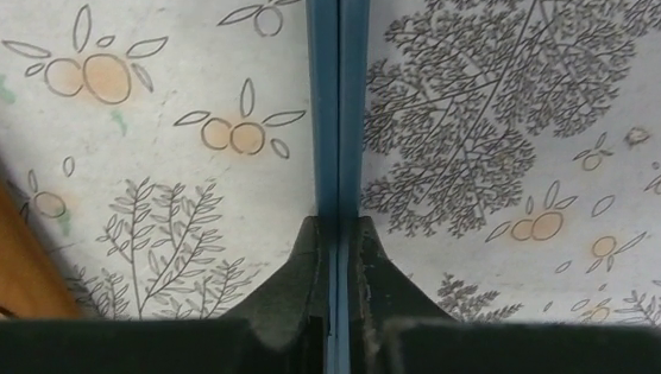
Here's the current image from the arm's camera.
Okay, the spot at <492, 156> versus the spot at <562, 309>: which one's closer to the camera?
spot at <492, 156>

Okay, the spot at <573, 116> versus the spot at <474, 312>: which one's closer to the camera?
spot at <573, 116>

Okay, the spot at <503, 87> versus the spot at <193, 298>: which one's closer to the camera?
spot at <503, 87>

Between the spot at <503, 87> and the spot at <573, 116>, what's the distance (meters)?
0.024

What is the depth value of the spot at <238, 219> (meters)?
0.150

Could you work out the distance between the spot at <238, 219> and the spot at <492, 156> (meters)?
0.075

